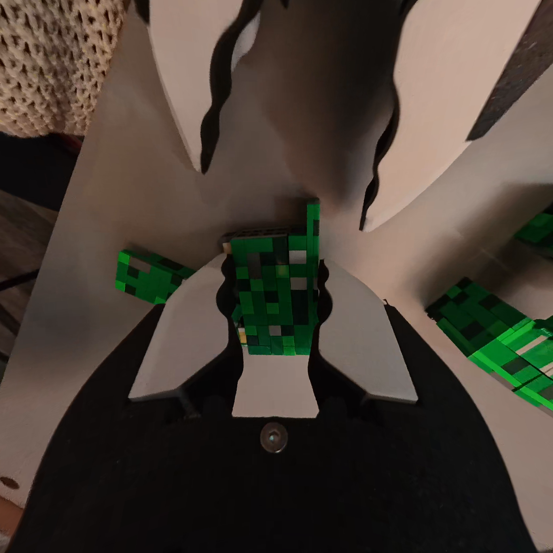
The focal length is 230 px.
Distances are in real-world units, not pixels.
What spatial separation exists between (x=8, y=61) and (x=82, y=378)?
0.27 meters

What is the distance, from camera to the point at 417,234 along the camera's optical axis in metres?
0.14

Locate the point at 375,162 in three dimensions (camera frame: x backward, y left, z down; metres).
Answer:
(-0.089, -0.038, -0.044)

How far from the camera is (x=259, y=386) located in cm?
21.7

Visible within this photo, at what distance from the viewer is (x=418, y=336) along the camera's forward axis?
0.08 meters

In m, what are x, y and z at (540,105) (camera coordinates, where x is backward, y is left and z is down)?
(-0.114, -0.129, -0.084)

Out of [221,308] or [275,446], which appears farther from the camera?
[221,308]

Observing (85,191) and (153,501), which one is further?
(85,191)

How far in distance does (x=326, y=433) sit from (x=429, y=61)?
95 millimetres

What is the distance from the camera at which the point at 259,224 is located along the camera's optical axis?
0.16 m

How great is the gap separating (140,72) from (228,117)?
5.6 centimetres

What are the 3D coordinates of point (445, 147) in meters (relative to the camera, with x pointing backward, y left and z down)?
(-0.075, -0.055, -0.042)

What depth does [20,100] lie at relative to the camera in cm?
16.7

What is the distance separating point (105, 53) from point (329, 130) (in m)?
0.18

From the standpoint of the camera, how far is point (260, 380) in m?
0.21

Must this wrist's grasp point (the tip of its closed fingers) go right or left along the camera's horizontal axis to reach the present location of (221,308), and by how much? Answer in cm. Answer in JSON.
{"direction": "left", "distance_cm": 2.3}

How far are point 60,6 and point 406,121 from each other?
0.22 metres

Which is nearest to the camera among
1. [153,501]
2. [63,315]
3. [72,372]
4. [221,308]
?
[153,501]

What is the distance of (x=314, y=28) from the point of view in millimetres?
116

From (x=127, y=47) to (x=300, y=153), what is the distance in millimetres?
113

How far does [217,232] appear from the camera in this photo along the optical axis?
16.5cm

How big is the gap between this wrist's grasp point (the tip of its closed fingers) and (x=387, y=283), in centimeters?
8.0

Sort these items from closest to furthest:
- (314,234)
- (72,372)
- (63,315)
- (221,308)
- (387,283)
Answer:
(221,308), (314,234), (387,283), (63,315), (72,372)

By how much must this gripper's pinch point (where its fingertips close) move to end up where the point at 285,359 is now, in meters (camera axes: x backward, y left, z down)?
(-0.057, -0.007, 0.082)

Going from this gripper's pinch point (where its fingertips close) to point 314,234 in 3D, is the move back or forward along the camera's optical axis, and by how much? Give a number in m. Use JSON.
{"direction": "back", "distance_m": 0.020}

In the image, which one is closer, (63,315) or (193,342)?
(193,342)

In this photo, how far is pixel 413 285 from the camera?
0.520 ft
